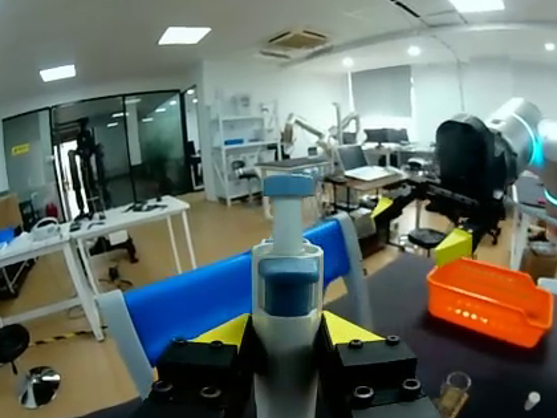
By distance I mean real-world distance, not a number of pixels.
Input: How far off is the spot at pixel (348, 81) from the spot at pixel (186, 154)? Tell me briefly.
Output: Best guess: 4.09 m.
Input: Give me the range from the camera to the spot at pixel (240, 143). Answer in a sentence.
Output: The depth is 4.62 m.
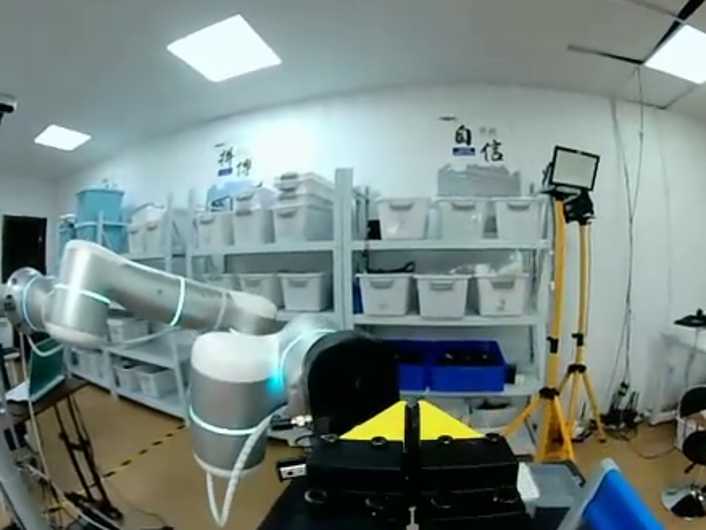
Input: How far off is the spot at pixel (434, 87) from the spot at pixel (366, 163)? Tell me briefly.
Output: Best guess: 0.80 m.
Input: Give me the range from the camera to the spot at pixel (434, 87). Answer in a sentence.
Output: The depth is 2.31 m.
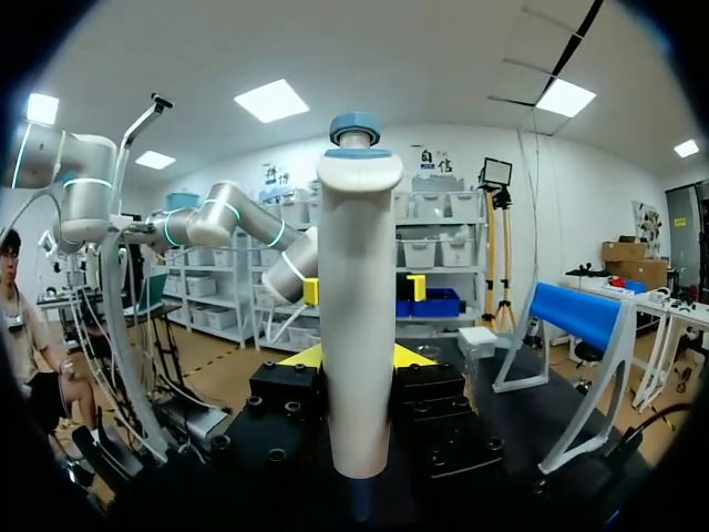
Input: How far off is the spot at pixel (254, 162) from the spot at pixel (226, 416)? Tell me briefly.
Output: Best guess: 3.13 m.
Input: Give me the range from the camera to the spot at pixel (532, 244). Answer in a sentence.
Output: The depth is 2.14 m.
